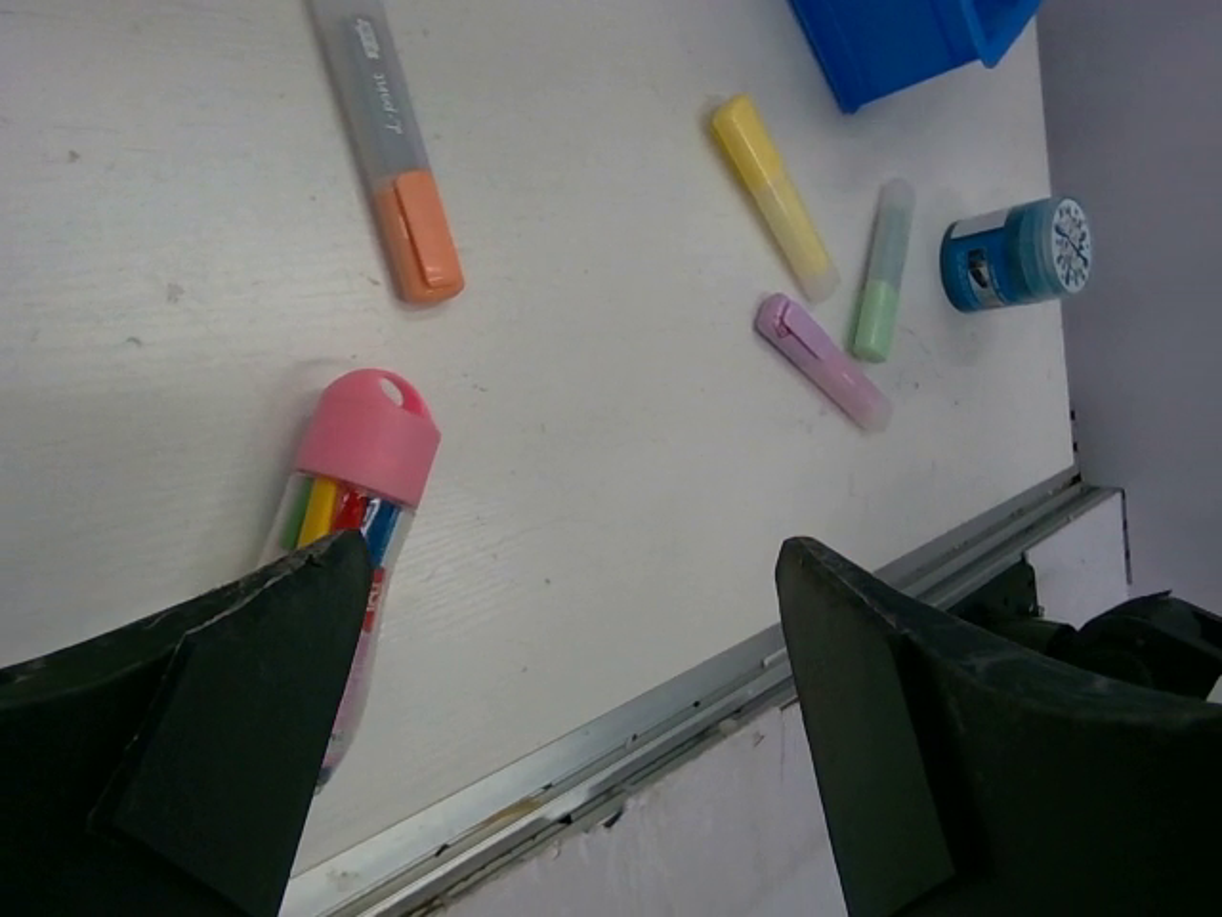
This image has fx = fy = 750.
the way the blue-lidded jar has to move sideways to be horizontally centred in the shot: left.
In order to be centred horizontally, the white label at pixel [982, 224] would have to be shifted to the left.
